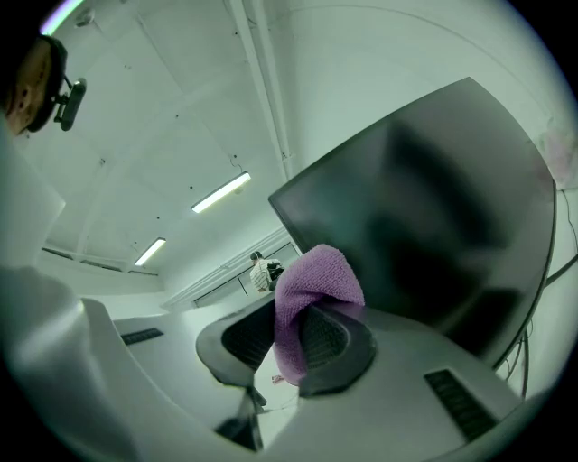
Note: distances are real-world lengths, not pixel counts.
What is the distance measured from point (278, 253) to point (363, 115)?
3.34 metres

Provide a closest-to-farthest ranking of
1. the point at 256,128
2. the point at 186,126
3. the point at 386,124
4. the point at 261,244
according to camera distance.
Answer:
1. the point at 386,124
2. the point at 186,126
3. the point at 256,128
4. the point at 261,244

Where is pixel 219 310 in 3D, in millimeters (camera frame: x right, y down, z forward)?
(-2021, 2518, 3445)

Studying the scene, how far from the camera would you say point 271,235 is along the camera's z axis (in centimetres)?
311.4

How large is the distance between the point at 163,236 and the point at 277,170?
11.484 ft

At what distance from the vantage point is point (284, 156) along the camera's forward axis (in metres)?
2.44

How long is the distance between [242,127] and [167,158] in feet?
4.46

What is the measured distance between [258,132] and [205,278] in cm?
358.4

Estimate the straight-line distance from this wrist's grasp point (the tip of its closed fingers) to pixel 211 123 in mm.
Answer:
2541

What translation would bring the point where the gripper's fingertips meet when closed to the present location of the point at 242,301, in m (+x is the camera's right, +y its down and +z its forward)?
(-1.271, 2.080, 3.365)

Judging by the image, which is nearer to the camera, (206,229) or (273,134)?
(273,134)

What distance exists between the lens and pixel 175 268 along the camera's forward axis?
3.58m

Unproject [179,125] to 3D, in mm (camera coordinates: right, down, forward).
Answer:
(-1559, -1455, 1372)

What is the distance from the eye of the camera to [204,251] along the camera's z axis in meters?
3.59

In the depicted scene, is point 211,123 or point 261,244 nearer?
point 211,123

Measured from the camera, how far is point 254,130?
2.15 m

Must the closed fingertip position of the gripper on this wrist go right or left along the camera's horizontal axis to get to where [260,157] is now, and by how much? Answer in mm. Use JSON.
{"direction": "left", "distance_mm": 579}

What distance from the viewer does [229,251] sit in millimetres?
3522

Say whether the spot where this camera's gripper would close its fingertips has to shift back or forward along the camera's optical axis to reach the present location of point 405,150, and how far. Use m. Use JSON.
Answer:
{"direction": "back", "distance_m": 0.021}

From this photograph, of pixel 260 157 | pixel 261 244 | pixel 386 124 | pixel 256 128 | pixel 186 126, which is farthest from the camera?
pixel 261 244

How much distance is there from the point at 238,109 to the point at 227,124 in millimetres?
313

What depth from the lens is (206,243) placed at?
3642 mm

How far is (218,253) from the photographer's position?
3.54m

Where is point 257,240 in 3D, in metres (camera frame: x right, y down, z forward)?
(-0.674, 0.311, 3.028)

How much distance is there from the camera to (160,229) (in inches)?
104.05

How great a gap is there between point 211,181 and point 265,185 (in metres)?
1.38
